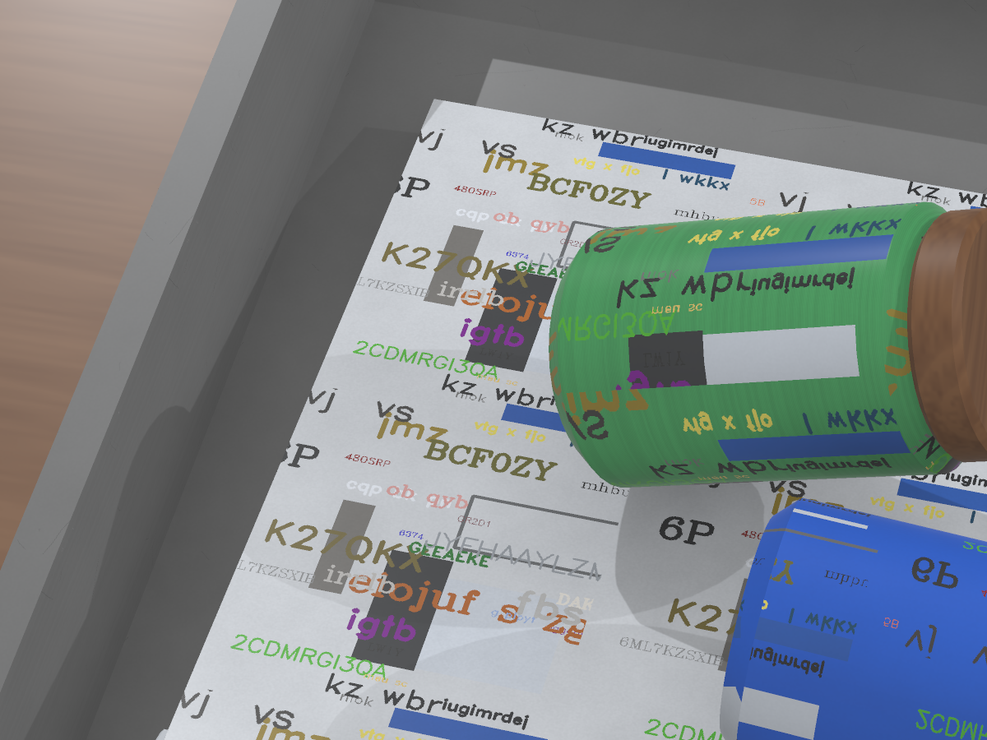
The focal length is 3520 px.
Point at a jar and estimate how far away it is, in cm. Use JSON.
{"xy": [776, 347], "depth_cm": 91.6}
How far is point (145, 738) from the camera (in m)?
1.012
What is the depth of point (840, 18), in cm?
111.6
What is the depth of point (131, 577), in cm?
102.4
